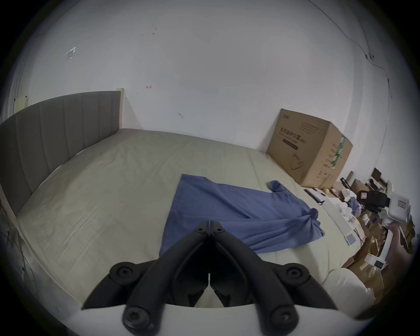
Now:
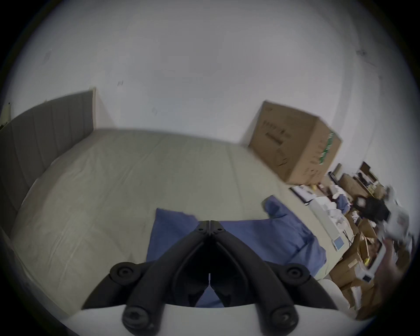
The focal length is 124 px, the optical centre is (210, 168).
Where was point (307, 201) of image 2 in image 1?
[321, 201]
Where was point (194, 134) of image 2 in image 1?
[216, 138]
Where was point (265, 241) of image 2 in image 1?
[285, 228]
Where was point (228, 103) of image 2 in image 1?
[248, 111]
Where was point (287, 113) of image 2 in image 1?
[301, 120]
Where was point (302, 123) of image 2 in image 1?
[315, 129]
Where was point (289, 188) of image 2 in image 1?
[303, 189]
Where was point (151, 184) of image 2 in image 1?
[184, 175]
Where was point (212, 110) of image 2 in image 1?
[233, 117]
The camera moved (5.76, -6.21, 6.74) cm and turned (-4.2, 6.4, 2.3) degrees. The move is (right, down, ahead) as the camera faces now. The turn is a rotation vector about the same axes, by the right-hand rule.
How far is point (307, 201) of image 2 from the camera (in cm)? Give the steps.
Same point in image 1: (321, 201)
Lens distortion: too large to triangulate
Estimated depth ≈ 59.7 cm
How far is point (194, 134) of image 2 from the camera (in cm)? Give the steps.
Same point in image 1: (216, 138)
Lens distortion: small
With the camera's turn undone = (216, 138) rotated by (4.2, -6.4, -2.3) degrees = (201, 128)
Shift in x = 201 - 194 = 7 px, too small to triangulate
Estimated depth ≈ 105.2 cm
